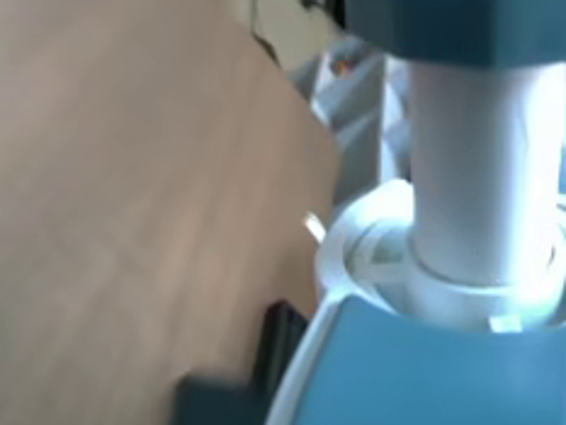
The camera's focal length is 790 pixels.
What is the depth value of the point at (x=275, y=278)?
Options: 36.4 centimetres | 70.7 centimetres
70.7 centimetres

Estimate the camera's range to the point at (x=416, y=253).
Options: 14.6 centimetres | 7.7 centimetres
7.7 centimetres

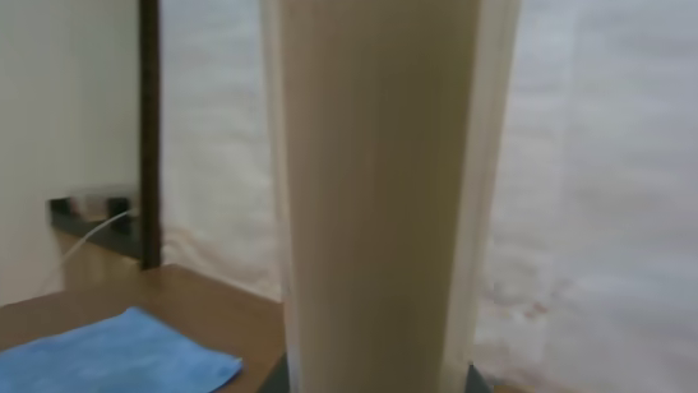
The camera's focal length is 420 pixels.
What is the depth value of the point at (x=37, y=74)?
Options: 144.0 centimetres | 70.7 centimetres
144.0 centimetres

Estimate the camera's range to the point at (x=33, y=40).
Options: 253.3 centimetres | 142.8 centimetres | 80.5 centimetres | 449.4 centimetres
142.8 centimetres

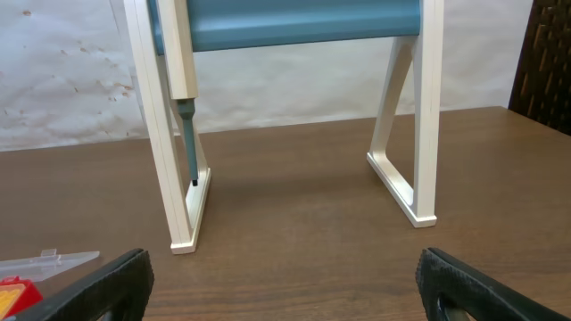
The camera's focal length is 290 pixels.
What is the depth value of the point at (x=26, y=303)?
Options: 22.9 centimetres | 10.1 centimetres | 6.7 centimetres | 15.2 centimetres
22.9 centimetres

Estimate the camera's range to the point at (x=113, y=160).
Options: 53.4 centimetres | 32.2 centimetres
53.4 centimetres

